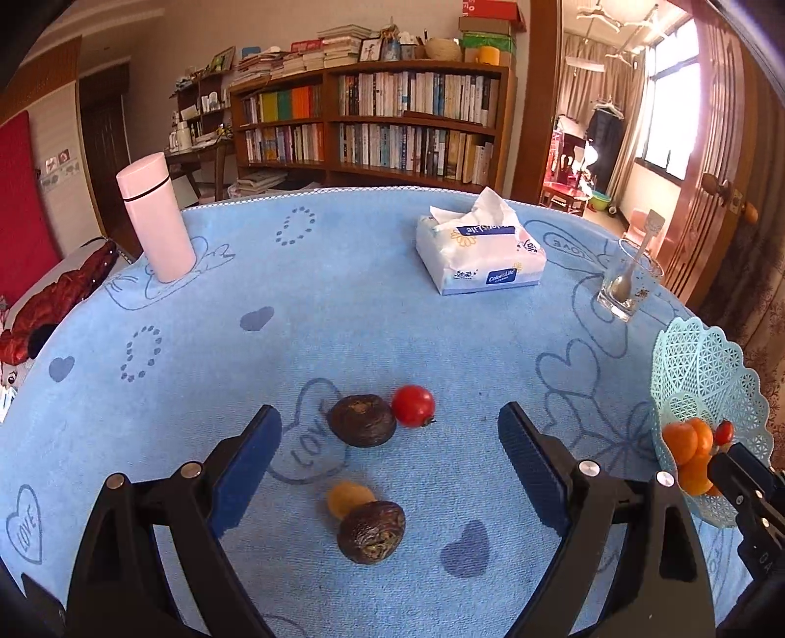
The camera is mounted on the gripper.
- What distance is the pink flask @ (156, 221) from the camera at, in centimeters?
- 25.4 centimeters.
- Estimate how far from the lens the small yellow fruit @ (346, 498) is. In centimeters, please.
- 14.4 centimeters.
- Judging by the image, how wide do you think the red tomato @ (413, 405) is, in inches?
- 1.1 inches.
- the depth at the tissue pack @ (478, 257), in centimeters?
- 27.4 centimeters.
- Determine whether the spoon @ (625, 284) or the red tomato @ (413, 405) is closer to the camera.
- The red tomato.
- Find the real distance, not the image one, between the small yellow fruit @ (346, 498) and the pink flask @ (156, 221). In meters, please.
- 0.339 meters.
